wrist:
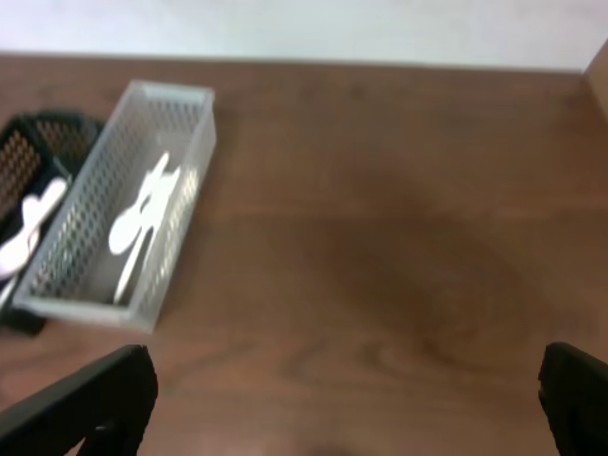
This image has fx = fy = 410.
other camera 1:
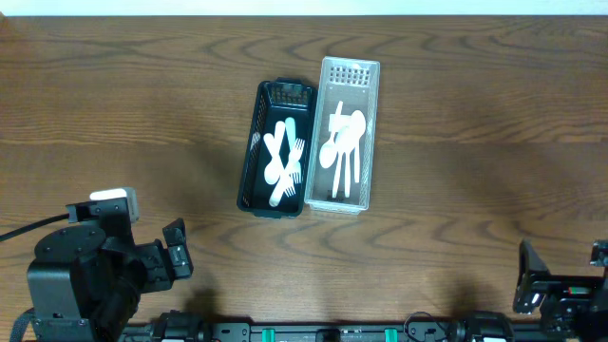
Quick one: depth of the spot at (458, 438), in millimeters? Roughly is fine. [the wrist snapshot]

437

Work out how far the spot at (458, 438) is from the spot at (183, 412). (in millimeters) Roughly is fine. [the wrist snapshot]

304

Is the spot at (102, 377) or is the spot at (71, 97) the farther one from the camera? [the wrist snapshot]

spot at (71, 97)

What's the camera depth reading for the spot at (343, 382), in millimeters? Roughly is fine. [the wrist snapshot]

472

